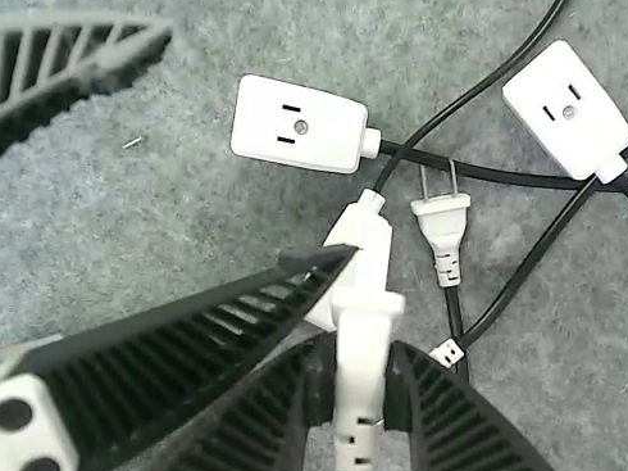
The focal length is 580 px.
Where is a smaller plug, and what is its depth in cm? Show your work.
Position in the image: (444, 213)
Edges: (419, 224), (465, 224)
Span in pixels = 465 − 419 = 46 px
Real span ≈ 1.9 cm
Depth = focal length × real span / span in pixels = 580 × 1.9 / 46 = 24.0 cm
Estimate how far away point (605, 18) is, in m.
0.243
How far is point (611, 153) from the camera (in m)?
0.228
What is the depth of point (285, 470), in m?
0.085
